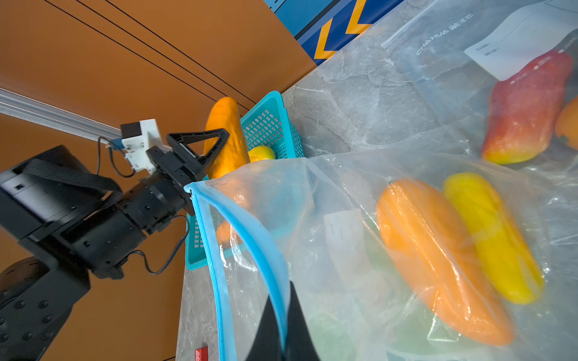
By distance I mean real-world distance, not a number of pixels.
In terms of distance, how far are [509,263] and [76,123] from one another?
0.933 meters

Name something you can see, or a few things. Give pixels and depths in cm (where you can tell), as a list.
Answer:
- orange mango [438, 259]: 18.9 cm
- red-yellow fruit [529, 106]

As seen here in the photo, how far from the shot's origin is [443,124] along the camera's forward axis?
0.288 m

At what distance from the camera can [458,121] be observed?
278mm

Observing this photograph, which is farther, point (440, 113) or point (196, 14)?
point (196, 14)

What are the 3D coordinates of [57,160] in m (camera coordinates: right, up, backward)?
(-0.208, 0.013, -0.186)

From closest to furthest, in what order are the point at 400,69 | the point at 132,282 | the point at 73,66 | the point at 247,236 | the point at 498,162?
the point at 247,236 < the point at 498,162 < the point at 400,69 < the point at 73,66 < the point at 132,282

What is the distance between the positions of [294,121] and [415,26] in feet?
0.900

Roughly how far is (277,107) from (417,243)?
1.057ft

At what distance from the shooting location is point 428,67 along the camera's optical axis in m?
0.320

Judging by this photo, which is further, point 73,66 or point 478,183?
point 73,66

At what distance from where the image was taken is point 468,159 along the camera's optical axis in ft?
0.839

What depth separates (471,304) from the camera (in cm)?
17.4

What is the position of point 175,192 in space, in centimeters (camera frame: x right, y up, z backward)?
(-13.4, -1.9, -25.3)

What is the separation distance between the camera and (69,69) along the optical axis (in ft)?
1.524

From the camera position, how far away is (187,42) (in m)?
0.439

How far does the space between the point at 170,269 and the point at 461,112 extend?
837 millimetres

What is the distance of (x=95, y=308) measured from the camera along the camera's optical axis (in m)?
0.534
